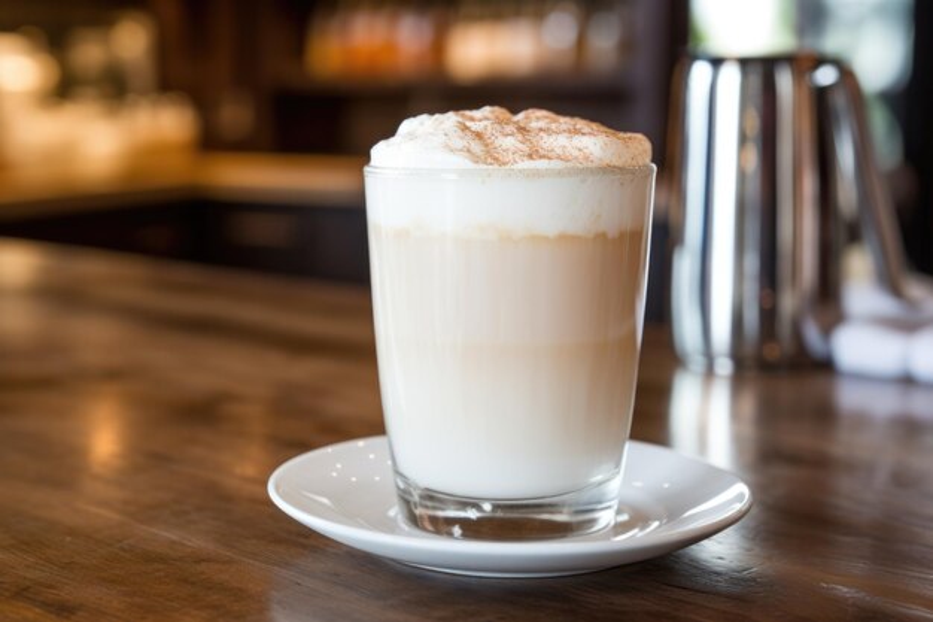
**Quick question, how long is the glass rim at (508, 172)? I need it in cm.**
I'd put the glass rim at (508, 172) at 8.3cm.

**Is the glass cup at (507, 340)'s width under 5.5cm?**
No.

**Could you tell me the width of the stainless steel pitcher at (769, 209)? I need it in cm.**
Best guess: 10.1cm.

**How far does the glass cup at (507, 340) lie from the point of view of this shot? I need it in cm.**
56.6cm from the camera.

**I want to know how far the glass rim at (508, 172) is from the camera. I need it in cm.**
Depth: 55.3cm.

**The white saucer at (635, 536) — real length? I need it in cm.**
Around 14.0cm, longest side.

